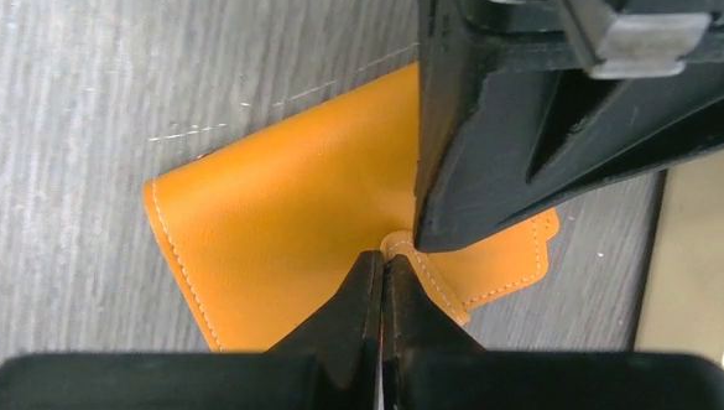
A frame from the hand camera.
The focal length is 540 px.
Input: What distance separates the spot at pixel (38,129) from the camera?
Output: The spot at pixel (38,129) has a depth from the camera of 138 millimeters.
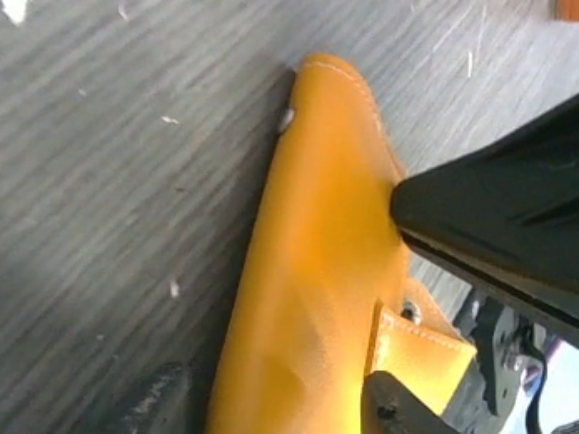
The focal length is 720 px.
Input: What distance separates the spot at pixel (70,122) from the camera?
Output: The spot at pixel (70,122) has a depth from the camera of 116 millimeters.
